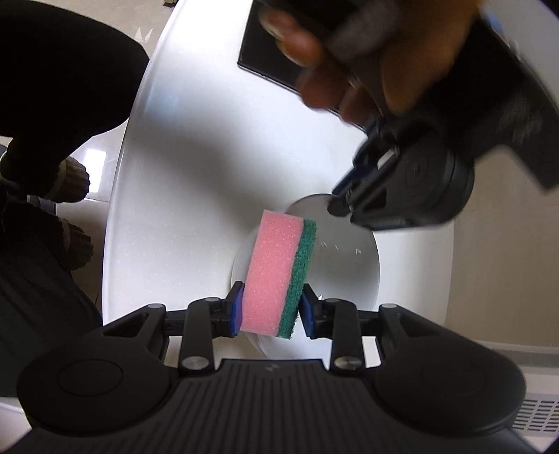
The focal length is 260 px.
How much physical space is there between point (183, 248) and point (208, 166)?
0.265 ft

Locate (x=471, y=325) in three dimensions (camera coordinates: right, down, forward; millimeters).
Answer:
(439, 216, 414)

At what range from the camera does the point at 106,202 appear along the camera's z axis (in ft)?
2.819

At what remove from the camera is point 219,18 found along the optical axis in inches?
9.55

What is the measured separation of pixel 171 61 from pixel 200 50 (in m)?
0.040

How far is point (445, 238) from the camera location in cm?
49.3

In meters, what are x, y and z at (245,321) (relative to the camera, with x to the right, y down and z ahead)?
(-0.013, 0.048, 0.125)

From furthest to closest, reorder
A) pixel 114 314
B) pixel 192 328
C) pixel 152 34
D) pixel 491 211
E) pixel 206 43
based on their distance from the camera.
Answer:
1. pixel 152 34
2. pixel 491 211
3. pixel 206 43
4. pixel 114 314
5. pixel 192 328

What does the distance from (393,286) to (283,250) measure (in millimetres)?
369

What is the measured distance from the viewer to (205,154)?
9.39 inches

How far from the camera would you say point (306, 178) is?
0.309 meters

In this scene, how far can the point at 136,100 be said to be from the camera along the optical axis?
200 millimetres

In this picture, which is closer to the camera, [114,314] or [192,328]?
[192,328]

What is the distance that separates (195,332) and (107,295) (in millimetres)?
163

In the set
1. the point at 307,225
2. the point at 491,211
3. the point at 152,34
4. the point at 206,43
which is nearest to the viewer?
the point at 307,225

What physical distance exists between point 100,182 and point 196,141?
852 mm

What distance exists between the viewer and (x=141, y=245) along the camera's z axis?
20.5cm

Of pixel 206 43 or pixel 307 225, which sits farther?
pixel 206 43

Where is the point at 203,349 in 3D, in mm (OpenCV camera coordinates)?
(-18, 34, 64)

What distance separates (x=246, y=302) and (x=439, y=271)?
54.4 centimetres

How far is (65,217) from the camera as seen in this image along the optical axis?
2.507 feet

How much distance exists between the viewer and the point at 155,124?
21.1 centimetres
